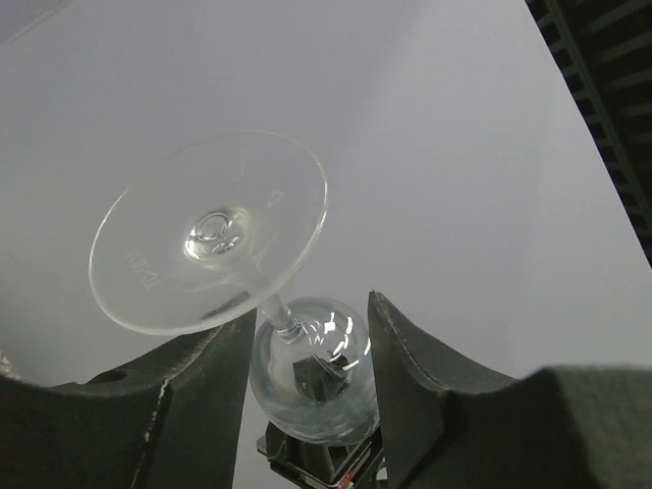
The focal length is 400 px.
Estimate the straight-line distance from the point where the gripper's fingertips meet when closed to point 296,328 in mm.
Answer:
25

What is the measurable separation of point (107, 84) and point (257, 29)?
9.37 inches

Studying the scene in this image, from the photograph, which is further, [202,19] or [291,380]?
[202,19]

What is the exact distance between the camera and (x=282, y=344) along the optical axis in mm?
171

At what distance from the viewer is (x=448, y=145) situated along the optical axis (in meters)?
0.586

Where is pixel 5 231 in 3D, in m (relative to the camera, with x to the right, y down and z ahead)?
(-0.510, -0.028, 0.622)

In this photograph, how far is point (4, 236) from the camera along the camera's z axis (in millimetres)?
623

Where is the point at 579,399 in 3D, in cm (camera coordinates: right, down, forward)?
(2.0, 1.2, 3.2)

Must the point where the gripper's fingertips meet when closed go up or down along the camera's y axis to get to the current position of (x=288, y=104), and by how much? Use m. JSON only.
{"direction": "up", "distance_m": 0.231}

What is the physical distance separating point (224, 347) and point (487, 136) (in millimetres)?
577

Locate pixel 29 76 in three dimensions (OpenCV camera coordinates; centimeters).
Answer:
(-44.6, -25.6, 58.7)

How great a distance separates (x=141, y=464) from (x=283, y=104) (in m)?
0.577

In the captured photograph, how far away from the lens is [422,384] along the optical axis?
6.6 centimetres

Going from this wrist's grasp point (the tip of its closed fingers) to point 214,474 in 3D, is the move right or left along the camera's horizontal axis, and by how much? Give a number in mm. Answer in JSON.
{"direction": "left", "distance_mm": 21}

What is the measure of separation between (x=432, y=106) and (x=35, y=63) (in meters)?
0.588

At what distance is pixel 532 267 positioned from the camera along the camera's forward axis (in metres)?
0.618

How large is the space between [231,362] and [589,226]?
654 mm

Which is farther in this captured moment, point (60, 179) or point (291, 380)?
point (60, 179)

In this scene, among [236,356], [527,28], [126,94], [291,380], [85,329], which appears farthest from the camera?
[85,329]

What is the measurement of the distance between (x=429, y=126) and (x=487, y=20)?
0.162 metres

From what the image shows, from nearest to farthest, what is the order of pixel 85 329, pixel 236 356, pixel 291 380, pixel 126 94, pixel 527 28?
pixel 236 356, pixel 291 380, pixel 527 28, pixel 126 94, pixel 85 329

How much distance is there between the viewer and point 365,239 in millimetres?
614

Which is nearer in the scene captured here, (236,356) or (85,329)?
(236,356)

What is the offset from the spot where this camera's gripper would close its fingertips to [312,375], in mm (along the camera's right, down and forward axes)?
(-1, 36, 25)

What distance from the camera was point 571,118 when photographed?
22.53 inches

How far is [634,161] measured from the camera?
2081 mm

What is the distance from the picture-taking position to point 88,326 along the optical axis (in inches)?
25.46
